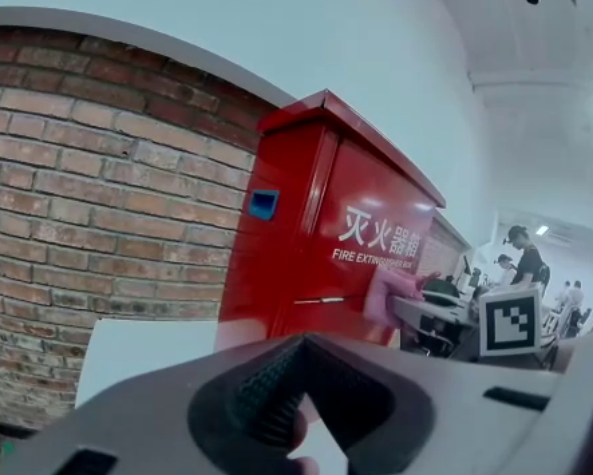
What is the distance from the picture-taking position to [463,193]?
147.2 centimetres

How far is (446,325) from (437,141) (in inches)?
46.11

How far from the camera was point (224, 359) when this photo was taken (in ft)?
0.262

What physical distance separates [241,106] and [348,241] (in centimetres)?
50.7

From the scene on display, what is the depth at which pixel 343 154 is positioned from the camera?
207mm

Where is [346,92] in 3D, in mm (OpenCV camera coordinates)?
(147, -435, 521)

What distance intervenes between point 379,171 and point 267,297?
211mm

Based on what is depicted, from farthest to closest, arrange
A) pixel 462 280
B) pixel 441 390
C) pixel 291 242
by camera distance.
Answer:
1. pixel 462 280
2. pixel 291 242
3. pixel 441 390

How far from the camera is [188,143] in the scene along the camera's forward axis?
0.458 metres

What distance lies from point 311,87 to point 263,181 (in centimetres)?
36.7

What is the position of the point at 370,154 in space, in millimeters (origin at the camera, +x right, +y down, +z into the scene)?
(90, -102, 228)

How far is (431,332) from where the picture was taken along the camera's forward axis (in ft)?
0.683

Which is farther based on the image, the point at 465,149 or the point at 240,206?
the point at 465,149

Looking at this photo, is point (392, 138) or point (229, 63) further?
point (392, 138)

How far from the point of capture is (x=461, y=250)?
2.511 meters

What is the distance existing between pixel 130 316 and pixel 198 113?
0.590 meters

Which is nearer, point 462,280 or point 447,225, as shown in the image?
point 447,225

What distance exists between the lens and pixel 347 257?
0.249m

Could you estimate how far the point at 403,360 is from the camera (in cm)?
7.2

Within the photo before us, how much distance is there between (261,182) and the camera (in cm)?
28.3

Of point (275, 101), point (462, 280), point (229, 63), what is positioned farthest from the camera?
point (462, 280)

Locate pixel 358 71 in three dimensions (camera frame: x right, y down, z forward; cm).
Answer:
(19.4, -53.1, 52.1)

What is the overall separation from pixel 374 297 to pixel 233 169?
48.4 centimetres
